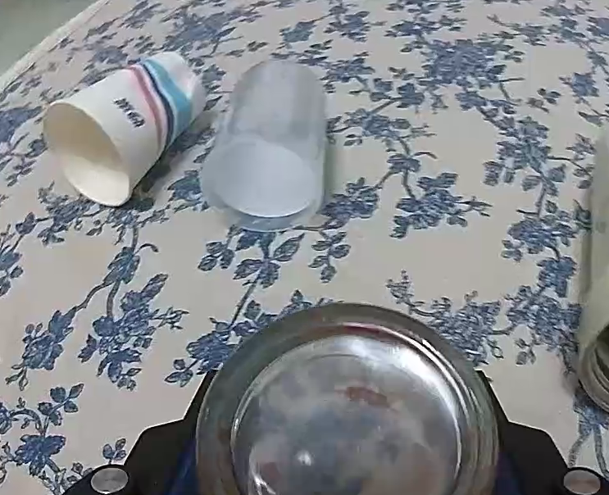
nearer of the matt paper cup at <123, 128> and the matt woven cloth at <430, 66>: matt paper cup
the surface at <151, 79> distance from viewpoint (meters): 0.275
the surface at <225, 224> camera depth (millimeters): 263
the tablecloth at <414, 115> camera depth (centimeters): 30.8
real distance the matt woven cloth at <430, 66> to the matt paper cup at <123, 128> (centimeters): 22.3
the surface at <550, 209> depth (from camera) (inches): 9.7
